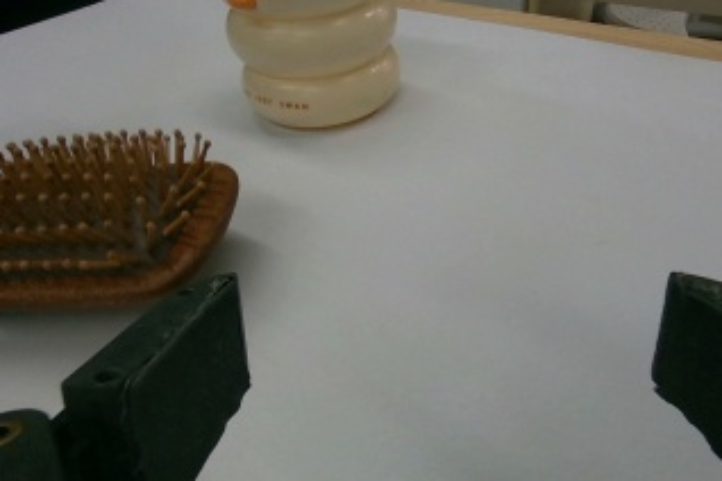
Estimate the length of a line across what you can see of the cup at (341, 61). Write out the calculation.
Actual span: about 9.4 cm
Opposite edges: (241, 61), (398, 61)
Span in the image = 398 - 241 = 157 px
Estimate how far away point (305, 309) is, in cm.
20.3
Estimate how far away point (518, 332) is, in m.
0.187
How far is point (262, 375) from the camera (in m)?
0.181
